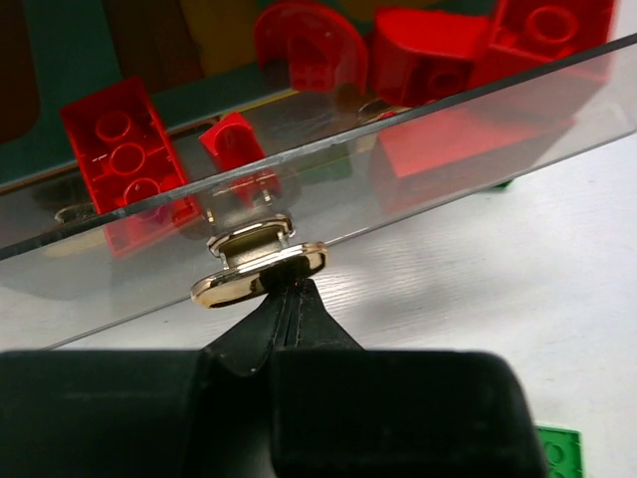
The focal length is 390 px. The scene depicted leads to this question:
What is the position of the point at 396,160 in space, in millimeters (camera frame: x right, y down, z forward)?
(24, -23, 108)

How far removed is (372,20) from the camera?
182mm

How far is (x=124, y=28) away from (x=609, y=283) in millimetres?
366

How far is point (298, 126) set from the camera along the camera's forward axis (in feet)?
0.569

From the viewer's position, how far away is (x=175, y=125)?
0.559ft

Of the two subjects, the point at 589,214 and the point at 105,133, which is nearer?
the point at 105,133

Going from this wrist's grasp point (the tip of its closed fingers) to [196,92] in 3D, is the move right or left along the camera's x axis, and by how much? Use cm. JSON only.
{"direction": "left", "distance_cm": 4.6}

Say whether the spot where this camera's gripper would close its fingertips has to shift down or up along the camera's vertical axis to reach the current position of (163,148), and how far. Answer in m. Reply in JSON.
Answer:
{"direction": "up", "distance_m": 0.051}

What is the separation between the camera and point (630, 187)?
324 millimetres

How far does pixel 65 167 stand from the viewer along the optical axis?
16.6 centimetres

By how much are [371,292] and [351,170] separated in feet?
0.685

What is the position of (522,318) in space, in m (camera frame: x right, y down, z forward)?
(0.160, 0.057, 0.294)

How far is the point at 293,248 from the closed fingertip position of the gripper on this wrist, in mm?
34

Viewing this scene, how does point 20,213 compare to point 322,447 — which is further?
point 20,213

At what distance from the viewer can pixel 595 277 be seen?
0.301m

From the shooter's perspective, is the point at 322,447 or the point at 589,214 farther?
the point at 589,214

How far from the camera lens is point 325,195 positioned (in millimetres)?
115

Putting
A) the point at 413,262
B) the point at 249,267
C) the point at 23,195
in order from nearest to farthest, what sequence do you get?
the point at 249,267
the point at 23,195
the point at 413,262

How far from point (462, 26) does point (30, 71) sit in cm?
18.8

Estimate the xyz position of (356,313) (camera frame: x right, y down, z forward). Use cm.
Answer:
(3.5, 5.4, 29.9)

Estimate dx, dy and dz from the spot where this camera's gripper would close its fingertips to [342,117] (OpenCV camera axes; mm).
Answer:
(19, -73, 24)

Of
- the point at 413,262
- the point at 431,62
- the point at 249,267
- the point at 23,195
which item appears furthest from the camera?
the point at 413,262

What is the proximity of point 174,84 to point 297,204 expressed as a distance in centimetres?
10.4

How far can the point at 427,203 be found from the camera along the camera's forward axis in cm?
13.7

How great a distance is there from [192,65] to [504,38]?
0.427 feet

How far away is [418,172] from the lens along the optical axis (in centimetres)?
11.7

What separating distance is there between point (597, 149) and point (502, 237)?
0.124 metres
